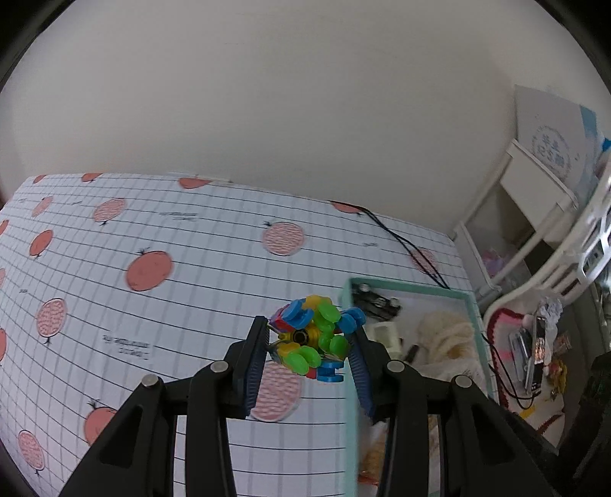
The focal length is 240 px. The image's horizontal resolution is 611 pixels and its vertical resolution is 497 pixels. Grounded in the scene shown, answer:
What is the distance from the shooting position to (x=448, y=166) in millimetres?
421

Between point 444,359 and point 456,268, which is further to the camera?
point 456,268

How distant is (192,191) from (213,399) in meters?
0.390

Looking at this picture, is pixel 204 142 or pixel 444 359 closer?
pixel 444 359

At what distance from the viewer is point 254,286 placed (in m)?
0.286

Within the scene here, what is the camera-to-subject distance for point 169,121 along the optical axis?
0.358 m

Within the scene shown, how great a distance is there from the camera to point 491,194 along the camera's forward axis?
17.89 inches

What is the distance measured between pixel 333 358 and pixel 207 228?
11.56 inches

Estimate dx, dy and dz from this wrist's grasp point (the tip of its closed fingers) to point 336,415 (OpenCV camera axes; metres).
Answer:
(0.034, 0.128, 0.080)

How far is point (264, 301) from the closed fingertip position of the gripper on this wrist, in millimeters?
155

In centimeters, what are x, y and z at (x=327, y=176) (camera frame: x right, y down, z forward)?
(4.9, -18.2, 47.2)

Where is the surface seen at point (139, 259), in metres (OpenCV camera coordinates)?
(-0.227, -0.005, 0.266)

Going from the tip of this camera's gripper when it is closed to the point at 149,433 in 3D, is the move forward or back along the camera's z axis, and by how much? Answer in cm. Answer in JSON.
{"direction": "back", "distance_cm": 8.9}

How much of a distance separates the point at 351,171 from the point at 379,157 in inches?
2.70

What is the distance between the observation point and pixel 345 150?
0.424 m

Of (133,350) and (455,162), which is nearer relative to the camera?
(133,350)

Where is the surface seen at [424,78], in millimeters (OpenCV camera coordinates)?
(219, -336, 286)

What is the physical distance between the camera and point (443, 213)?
51.8 centimetres

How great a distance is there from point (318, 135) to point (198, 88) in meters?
0.256

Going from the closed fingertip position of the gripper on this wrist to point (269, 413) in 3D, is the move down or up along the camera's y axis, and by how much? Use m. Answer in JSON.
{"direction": "down", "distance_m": 0.116}

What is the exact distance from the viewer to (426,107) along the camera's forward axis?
33.1 cm

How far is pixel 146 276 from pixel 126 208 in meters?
0.160

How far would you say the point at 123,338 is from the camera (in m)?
0.200

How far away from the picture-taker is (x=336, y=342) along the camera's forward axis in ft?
0.306

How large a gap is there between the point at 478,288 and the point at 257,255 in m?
0.481

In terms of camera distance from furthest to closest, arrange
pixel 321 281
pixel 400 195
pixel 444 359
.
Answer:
pixel 400 195, pixel 321 281, pixel 444 359

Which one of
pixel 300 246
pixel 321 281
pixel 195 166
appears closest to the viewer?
pixel 321 281
